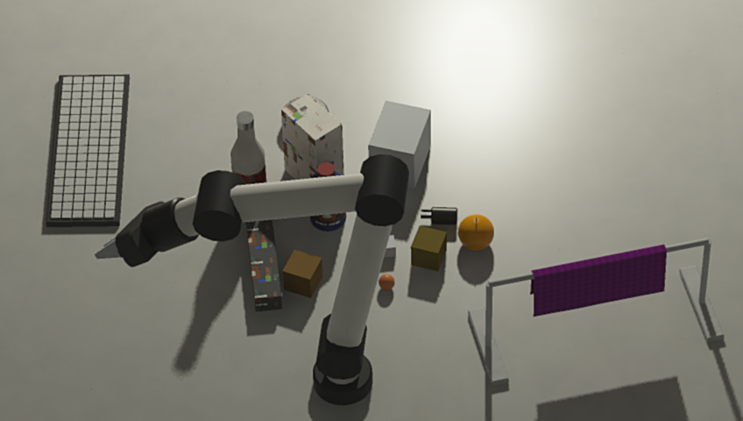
The scene depth at the block at [302, 274] is 5.25m.
The direct distance between the plug at [442, 215] and the surface at [402, 142] works out to 0.15m.
Along the camera's viewing axis, the plug at [442, 215] is 5.36m out.
The camera is separated from the box at [403, 136] by 5.40m.
Relative to the camera, the ball at [386, 281] sits at a depth of 5.27m.
